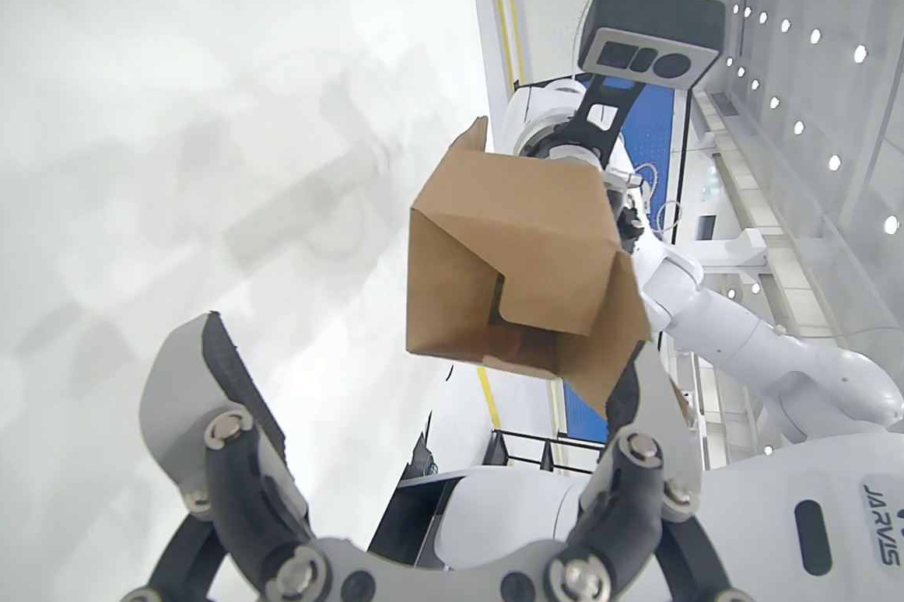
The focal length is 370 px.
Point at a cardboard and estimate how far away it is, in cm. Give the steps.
Pixel: (521, 274)
Opposite edges: (410, 222), (640, 299)
Apparent size = √((640 − 410)² + (299 − 222)²) = 243 px
Real size ≈ 9.1 cm
Depth = focal length × real size / apparent size = 370 × 9.1 / 243 = 13.9 cm
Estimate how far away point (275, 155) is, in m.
0.242
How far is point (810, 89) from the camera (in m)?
3.903
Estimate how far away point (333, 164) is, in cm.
29.3
